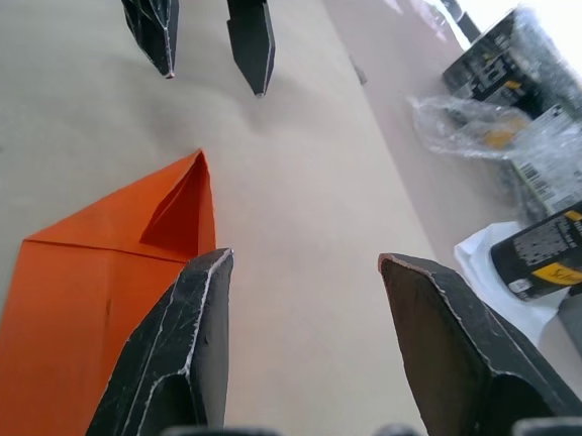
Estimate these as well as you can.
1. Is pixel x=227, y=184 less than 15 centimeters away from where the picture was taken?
no
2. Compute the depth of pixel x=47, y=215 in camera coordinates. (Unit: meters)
0.148 meters
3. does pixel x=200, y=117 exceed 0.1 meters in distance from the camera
yes
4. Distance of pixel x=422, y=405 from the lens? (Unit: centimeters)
7.9 centimeters
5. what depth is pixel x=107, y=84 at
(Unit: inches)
7.8 inches
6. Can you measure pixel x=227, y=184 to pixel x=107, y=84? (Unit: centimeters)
7.9 centimeters
